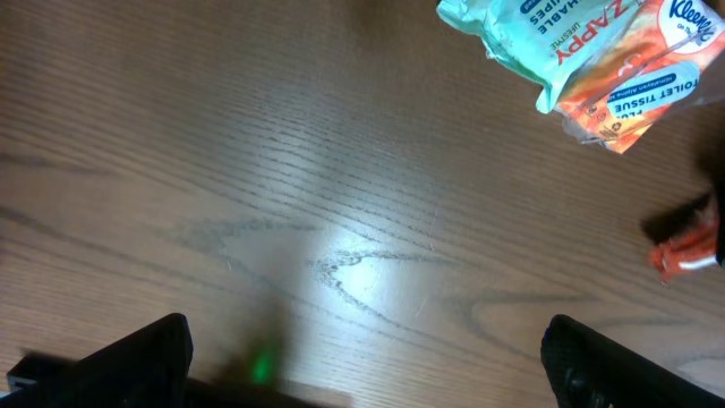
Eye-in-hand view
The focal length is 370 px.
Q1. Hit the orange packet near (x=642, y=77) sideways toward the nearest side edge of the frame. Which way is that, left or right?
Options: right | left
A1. right

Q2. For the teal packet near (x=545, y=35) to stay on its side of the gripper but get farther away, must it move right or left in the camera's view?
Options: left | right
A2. right

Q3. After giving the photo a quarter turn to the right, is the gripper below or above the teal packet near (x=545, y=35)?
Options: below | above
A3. above

